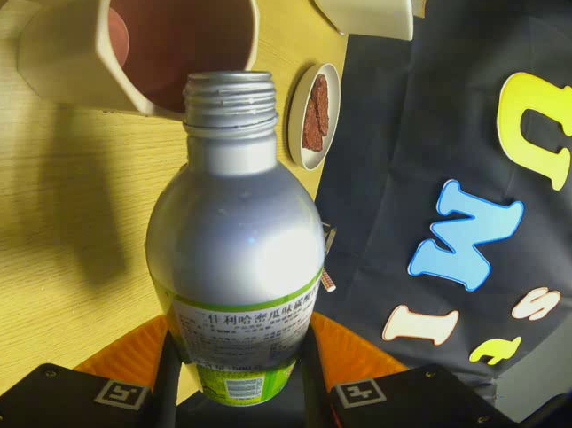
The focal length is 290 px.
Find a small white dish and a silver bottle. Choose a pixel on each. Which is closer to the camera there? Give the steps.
Small white dish: at (302, 158), depth ≈ 47.4 cm
Silver bottle: at (235, 237), depth ≈ 7.4 cm
Comparison: 7.4 < 47.4
Closer: silver bottle
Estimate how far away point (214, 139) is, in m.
0.075
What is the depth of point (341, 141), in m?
0.708
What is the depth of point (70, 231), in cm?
18.6
